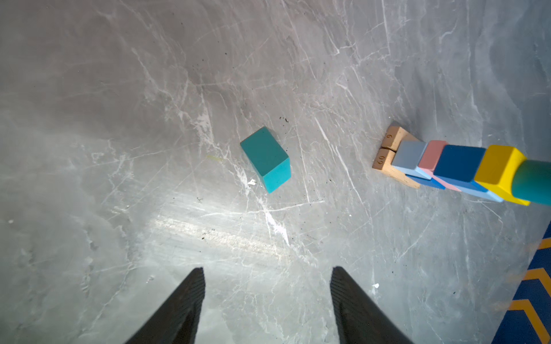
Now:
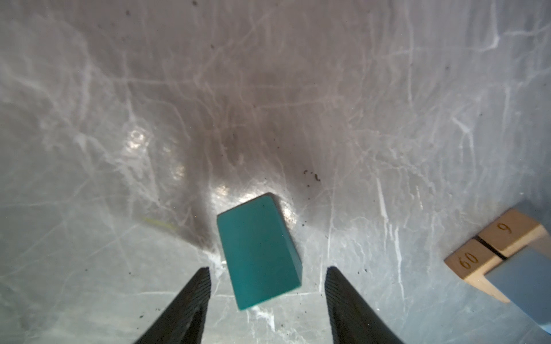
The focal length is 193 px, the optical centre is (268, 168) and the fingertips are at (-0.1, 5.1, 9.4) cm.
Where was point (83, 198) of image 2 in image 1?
[177, 146]
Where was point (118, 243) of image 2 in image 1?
[193, 174]
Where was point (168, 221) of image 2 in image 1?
[218, 156]
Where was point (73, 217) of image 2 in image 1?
[171, 159]
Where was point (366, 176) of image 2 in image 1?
[309, 117]
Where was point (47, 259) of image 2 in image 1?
[154, 192]
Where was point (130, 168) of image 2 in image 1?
[201, 126]
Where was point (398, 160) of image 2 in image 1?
[321, 106]
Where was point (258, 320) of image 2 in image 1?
[276, 235]
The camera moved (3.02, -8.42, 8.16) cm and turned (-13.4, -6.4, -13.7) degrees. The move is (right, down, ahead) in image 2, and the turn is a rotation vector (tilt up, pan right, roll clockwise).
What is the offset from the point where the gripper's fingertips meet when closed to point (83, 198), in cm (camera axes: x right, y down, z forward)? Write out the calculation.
In image 1: (177, 146)
Lens distortion: small
With the camera's turn undone = (177, 146) rotated by (13.4, 6.4, 13.7) degrees = (210, 81)
Disparity in x = 210 - 83 = 127 px
Pixels from centre = 210 - 268 = -58 px
Depth = (focal length * move right - pixels from centre * move ahead) / disparity = (193 * 3.02 - (-58) * 8.16) / 127 = (582.86 - (-473.28)) / 127 = 1056.14 / 127 = 8.3 cm
Right of the camera = (x - centre x) * depth / focal length = (83 - 268) * 8.3 / 193 = -8.0 cm
Down from the camera = (y - centre y) * depth / focal length = (198 - 168) * 8.3 / 193 = 1.3 cm
Offset = (right, down, depth) - fingertips = (-8.0, 1.3, 8.3) - (-0.1, 5.1, 9.4) = (-7.9, -3.8, -1.1) cm
Between the fingers? no
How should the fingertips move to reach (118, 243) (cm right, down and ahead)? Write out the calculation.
In image 1: (193, 174)
Lens distortion: small
With the camera's turn undone = (193, 174) rotated by (13.4, 6.4, 13.7) degrees = (221, 114)
Disparity in y = 114 - 243 = -129 px
Pixels from centre = 114 - 168 = -54 px
Depth = (focal length * move down - pixels from centre * move ahead) / disparity = (193 * (-8.42) - (-54) * 8.16) / (-129) = (-1625.06 - (-440.64)) / (-129) = -1184.42 / (-129) = 9.2 cm
Right of the camera ≈ -7.2 cm
Down from the camera ≈ 3.3 cm
Offset = (right, down, depth) - fingertips = (-7.2, 3.3, 9.2) - (-0.1, 5.1, 9.4) = (-7.1, -1.8, -0.2) cm
Between the fingers? no
